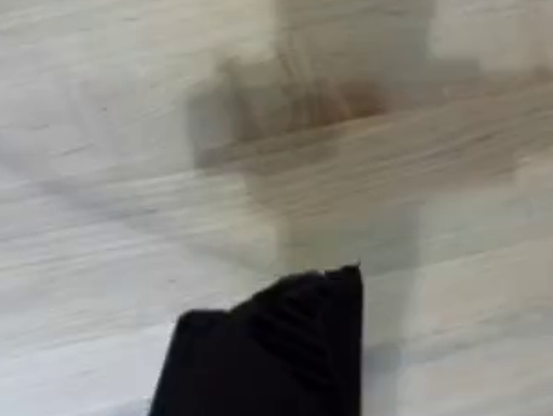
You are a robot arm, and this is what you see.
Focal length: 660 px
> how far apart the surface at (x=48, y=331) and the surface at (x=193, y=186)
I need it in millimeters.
113 millimeters.
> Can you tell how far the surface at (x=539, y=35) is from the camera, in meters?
0.324 meters.
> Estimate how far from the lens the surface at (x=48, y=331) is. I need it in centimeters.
36.8 centimeters.
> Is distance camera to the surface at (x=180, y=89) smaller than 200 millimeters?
No.
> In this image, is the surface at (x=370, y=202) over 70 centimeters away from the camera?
No.
